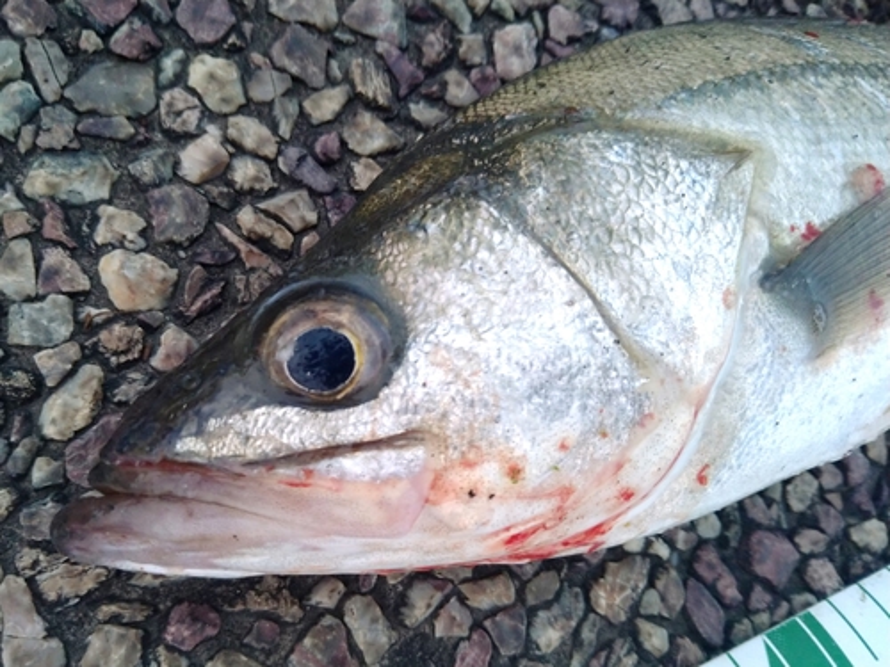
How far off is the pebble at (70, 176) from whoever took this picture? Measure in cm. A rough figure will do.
21cm
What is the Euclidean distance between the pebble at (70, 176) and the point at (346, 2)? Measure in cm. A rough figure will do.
6cm
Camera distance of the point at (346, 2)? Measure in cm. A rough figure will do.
23cm
